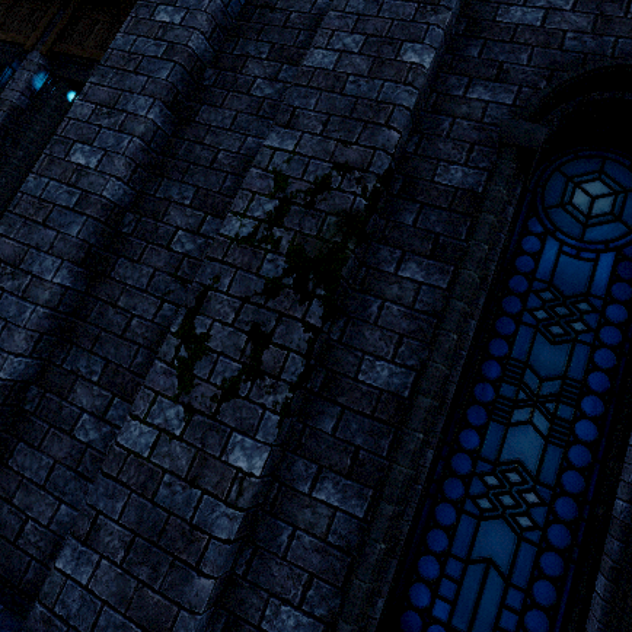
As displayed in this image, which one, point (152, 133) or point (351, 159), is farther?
point (152, 133)

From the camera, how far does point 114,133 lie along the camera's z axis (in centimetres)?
386

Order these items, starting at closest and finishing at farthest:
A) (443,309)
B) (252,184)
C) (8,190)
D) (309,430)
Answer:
(443,309)
(309,430)
(252,184)
(8,190)

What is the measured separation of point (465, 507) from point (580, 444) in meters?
0.86

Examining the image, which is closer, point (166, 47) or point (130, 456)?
point (130, 456)

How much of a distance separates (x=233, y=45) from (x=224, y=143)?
3.44 feet

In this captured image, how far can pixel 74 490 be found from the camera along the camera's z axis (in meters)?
3.53

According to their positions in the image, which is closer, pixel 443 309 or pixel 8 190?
pixel 443 309

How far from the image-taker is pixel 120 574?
9.75 ft

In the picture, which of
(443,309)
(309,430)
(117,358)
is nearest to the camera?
(443,309)

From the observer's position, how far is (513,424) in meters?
3.15

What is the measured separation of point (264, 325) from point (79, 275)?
1744 mm

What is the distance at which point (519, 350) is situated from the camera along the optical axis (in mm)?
3235

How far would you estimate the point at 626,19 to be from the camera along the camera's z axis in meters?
3.06

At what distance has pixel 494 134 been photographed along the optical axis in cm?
318

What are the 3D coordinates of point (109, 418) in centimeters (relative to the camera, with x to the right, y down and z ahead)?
(-144, 70, 358)

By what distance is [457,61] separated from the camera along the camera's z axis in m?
3.40

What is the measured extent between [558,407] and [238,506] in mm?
2136

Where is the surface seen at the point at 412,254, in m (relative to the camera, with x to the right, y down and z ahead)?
(0.68, -0.44, 3.17)

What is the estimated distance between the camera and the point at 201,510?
291 centimetres

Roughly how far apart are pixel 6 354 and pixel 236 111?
100 inches

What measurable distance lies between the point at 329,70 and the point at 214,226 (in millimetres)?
1498

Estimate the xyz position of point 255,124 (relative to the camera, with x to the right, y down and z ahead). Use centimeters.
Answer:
(-50, -162, 383)
